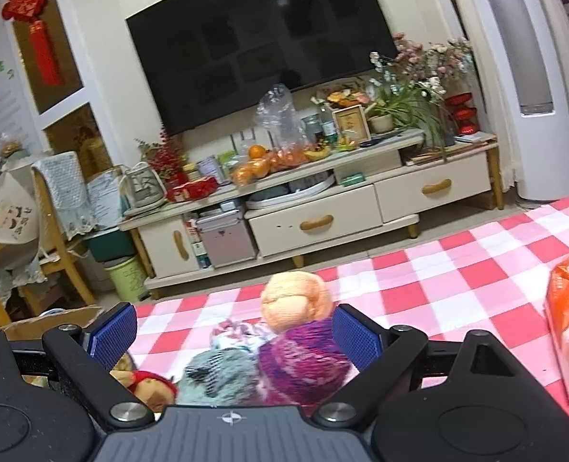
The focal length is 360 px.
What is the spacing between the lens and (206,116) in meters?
1.432

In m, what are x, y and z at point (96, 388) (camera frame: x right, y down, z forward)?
(-0.042, 0.036, 0.067)

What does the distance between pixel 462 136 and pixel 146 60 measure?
1.355m

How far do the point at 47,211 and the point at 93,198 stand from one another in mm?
273

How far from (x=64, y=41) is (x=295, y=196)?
4.835ft

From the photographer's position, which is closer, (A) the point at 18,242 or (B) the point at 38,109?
(A) the point at 18,242

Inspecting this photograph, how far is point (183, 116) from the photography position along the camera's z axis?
1.441m

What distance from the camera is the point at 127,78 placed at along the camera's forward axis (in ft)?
4.788

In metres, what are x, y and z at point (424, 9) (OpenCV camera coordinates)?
(0.601, -0.901, 1.186)

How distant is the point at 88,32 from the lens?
4.552 feet

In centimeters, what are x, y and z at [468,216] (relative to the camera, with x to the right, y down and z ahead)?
(72.0, -5.6, 126.7)

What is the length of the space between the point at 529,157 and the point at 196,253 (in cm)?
131.1

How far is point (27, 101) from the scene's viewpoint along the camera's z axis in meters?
1.551

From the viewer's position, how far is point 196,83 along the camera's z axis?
1382mm

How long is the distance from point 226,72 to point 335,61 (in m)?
0.444

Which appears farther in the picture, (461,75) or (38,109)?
(38,109)

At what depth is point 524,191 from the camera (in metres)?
1.066

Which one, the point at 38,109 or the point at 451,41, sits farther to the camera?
the point at 38,109

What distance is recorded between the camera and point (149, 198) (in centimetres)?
151.5

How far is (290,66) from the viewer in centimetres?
132.0

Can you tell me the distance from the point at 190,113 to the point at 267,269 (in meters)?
0.734
